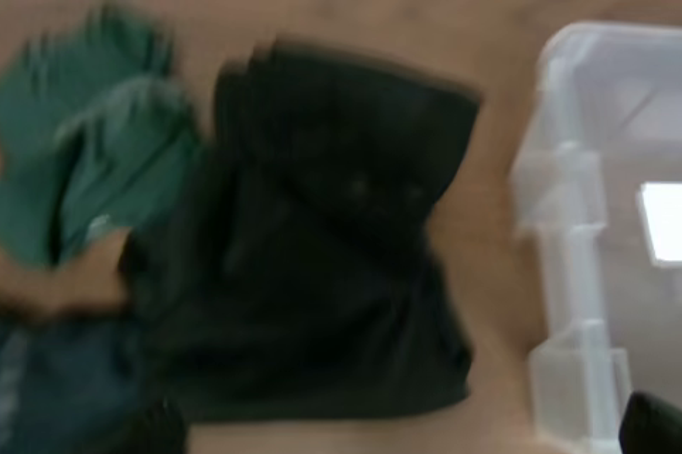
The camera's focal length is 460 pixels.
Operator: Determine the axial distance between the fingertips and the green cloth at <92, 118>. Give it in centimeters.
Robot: 27 centimeters
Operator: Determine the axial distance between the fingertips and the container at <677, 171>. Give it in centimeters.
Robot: 33 centimeters
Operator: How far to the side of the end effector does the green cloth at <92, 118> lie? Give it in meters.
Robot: Left by 0.22 meters
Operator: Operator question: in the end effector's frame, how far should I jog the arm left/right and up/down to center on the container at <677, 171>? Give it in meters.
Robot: Right by 0.25 meters, down by 0.04 meters
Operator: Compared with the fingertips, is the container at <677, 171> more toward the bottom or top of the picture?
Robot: Top
